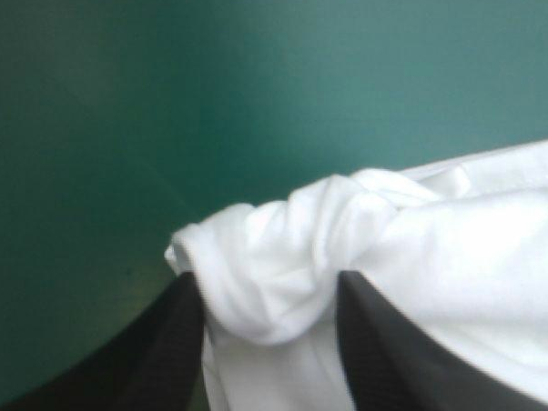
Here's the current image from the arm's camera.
In this image, the depth of the T-shirt located at (282, 271) is roughly 128 mm.
A straight line from the T-shirt located at (282, 271) to the surface at (359, 405) would be 40 mm long.
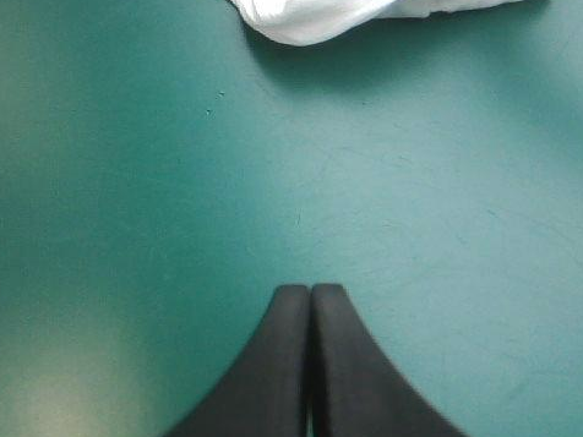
In this image, the depth of the surface at (440, 31) is roughly 371 mm.
A straight line from the surface at (141, 331) to the surface at (440, 31) would be 254 mm long.
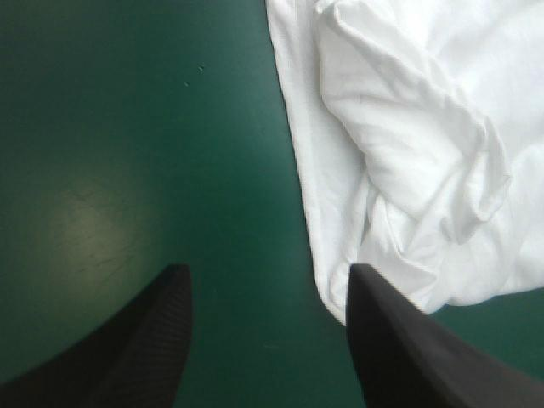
In this image, the depth of the T-shirt located at (407, 144) is roughly 244 mm.
A straight line from the surface at (502, 384) to the T-shirt located at (407, 144) would be 193 mm long.
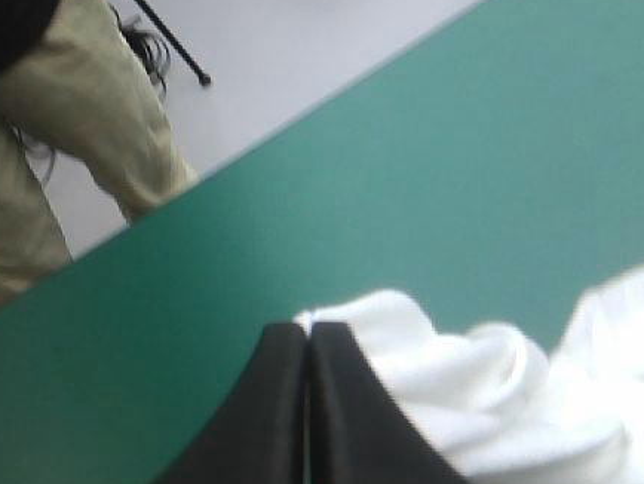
In this image, the depth of the surface at (386, 460) is roughly 80 mm.
A straight line from the surface at (272, 294) to the surface at (523, 253) would be 193 mm long.
